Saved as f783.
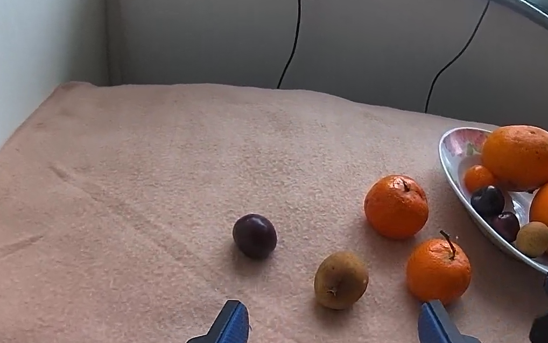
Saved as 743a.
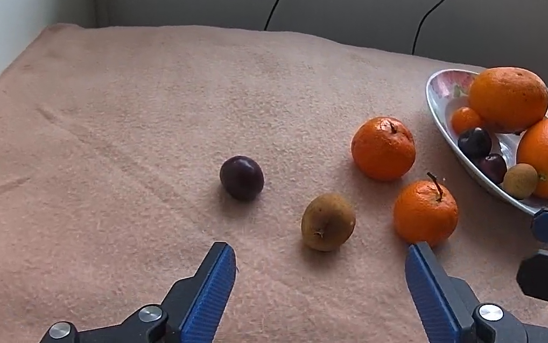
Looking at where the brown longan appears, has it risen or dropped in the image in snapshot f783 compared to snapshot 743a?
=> dropped
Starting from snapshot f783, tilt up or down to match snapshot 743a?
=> down
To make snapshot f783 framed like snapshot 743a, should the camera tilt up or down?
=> down
